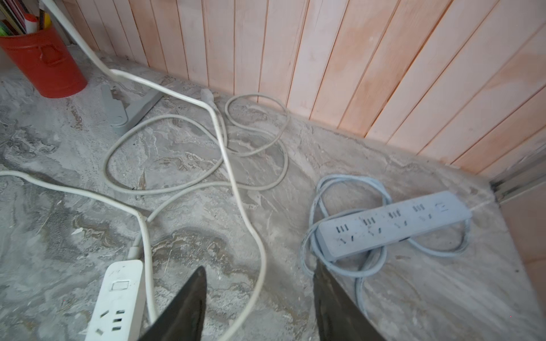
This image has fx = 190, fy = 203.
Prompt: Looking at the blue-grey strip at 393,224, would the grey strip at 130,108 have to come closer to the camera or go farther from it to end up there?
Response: closer

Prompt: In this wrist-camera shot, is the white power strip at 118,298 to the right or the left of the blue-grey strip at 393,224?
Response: left

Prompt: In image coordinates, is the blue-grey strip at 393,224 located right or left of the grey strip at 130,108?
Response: right

